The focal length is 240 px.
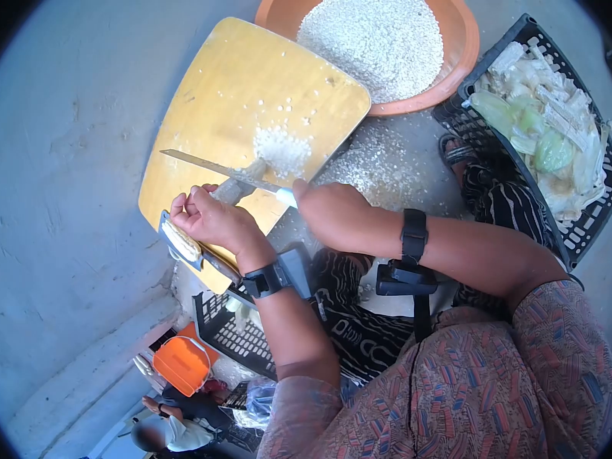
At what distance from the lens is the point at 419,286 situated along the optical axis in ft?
0.75

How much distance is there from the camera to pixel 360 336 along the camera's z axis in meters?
0.36

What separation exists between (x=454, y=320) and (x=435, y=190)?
0.42 meters

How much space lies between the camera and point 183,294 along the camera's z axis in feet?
3.71

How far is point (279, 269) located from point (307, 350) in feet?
0.37

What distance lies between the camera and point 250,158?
42.3 cm

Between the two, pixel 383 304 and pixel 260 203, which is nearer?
pixel 260 203

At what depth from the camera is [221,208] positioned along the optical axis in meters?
0.26

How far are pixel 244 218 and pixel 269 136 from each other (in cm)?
19.1

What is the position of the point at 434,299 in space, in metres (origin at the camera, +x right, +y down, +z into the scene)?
(0.450, 0.240, 0.710)

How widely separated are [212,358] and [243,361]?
49.0cm

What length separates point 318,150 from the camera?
377 mm

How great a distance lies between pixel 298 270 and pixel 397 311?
629 millimetres

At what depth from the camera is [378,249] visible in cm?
23.2

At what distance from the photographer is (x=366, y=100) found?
32.7 cm

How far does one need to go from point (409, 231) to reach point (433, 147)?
48.3cm

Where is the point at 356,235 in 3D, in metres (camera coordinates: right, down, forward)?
(0.053, 0.006, 0.244)

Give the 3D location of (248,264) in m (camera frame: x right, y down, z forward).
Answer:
(-0.072, 0.042, 0.285)

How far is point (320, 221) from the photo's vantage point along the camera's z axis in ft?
0.87
